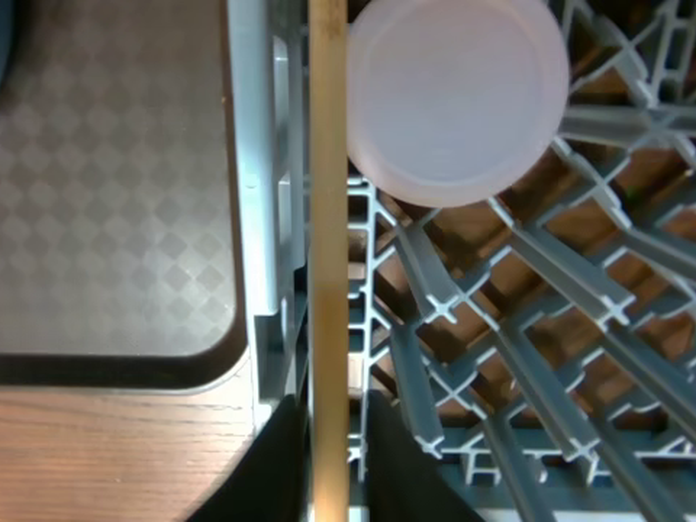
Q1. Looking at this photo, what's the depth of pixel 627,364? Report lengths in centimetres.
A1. 22.1

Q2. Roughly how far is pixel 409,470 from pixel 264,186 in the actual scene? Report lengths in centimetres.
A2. 8.3

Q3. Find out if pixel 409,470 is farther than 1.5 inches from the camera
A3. yes

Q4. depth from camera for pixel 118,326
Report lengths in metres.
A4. 0.247

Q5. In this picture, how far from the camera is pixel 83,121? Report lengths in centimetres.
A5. 21.1

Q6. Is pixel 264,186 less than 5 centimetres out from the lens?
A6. no

